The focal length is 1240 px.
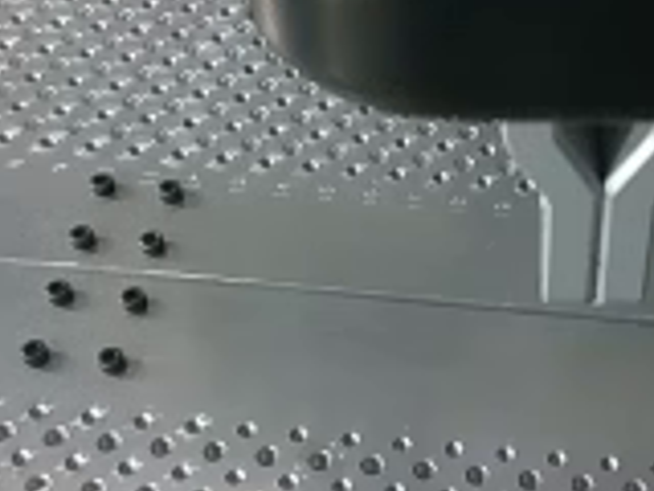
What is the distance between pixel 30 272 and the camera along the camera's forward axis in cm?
54.4

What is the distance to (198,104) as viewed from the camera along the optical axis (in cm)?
60.3

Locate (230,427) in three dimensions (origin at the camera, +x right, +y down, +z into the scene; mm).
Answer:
(-36, 70, 489)

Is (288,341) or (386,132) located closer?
(288,341)

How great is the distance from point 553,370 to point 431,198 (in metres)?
0.10

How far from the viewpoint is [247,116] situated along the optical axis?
1.955 feet

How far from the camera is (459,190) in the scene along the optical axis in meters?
0.56

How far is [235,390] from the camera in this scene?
1.640ft

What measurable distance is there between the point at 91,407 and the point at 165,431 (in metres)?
0.03

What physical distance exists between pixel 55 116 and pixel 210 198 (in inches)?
3.61

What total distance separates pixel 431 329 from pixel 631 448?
0.314 feet

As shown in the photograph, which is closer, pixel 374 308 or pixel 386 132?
pixel 374 308

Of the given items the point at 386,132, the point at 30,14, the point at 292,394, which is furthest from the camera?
the point at 30,14

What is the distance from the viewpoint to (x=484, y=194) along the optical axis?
1.831ft

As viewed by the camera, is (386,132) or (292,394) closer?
(292,394)

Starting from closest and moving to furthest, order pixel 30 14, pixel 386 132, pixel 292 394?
pixel 292 394
pixel 386 132
pixel 30 14

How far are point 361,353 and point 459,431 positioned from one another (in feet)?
0.18

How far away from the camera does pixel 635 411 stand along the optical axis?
0.48 metres

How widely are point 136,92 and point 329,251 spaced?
0.449 feet

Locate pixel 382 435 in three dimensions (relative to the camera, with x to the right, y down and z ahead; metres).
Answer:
(0.021, 0.073, 0.483)

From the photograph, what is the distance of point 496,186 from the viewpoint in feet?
1.84

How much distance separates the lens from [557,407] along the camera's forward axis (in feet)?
1.59

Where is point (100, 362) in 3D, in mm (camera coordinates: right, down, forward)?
(-88, 46, 508)
